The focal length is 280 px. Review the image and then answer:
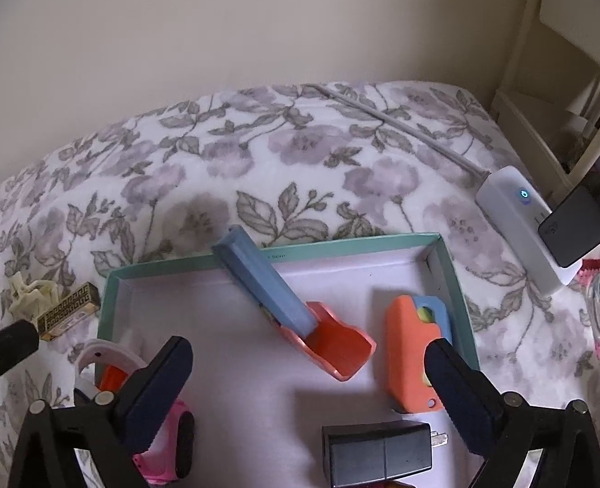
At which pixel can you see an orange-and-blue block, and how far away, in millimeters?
(410, 355), 137 millimeters

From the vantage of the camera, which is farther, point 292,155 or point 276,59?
point 276,59

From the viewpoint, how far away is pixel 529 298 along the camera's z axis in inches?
6.53

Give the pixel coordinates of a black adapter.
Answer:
(574,223)

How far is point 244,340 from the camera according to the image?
0.549 ft

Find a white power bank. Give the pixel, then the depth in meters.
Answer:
[524, 227], 0.171 meters

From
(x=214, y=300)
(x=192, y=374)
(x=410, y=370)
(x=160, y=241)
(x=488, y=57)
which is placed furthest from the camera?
(x=488, y=57)

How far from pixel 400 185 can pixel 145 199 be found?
0.233 meters

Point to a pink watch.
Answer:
[165,441]

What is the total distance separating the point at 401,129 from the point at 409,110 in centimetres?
4.7

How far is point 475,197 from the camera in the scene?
215mm

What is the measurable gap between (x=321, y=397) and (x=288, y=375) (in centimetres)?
2.4

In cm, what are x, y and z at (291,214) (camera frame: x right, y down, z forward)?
(-0.7, -2.3, 21.7)

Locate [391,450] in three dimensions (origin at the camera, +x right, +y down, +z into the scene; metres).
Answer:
(0.042, 0.094, 0.097)

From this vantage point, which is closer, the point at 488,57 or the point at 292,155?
the point at 292,155

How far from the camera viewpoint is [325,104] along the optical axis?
291 millimetres

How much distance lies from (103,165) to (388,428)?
0.378m

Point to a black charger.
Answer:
[376, 455]

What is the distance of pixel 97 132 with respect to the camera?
0.321 meters

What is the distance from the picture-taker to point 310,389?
0.150m

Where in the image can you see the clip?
(31, 293)

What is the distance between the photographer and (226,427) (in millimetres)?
139

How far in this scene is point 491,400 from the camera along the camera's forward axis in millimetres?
58
